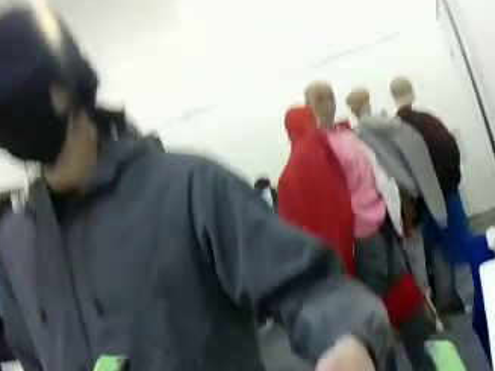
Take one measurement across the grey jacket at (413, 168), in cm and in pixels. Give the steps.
Actual size ~ 73.9 cm
Opposite edges: (376, 117), (446, 212)
Size in the image = sqrt((446 - 376)**2 + (212 - 117)**2) = 118 px
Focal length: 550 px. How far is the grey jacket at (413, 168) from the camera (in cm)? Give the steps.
Depth = focal length * actual size / size in the image = 550 * 73.9 / 118 = 344.4 cm
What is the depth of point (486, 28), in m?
3.23
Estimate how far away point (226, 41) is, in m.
6.48
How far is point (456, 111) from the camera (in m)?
5.77
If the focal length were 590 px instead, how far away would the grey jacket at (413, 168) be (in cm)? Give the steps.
Depth = focal length * actual size / size in the image = 590 * 73.9 / 118 = 369.5 cm
